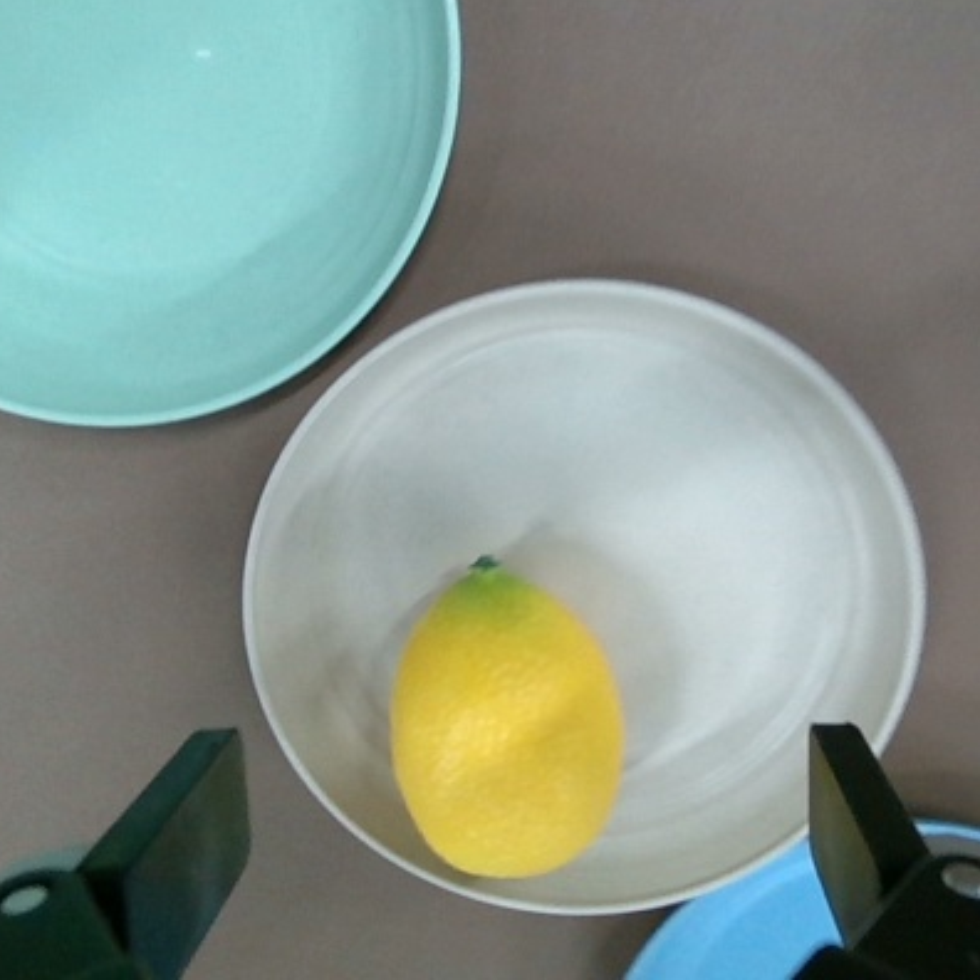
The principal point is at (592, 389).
Assuming the axes x right, y down, z forward, what is the location of the lemon in inches relative to the camera?
=> (-0.8, 3.3, 9.6)
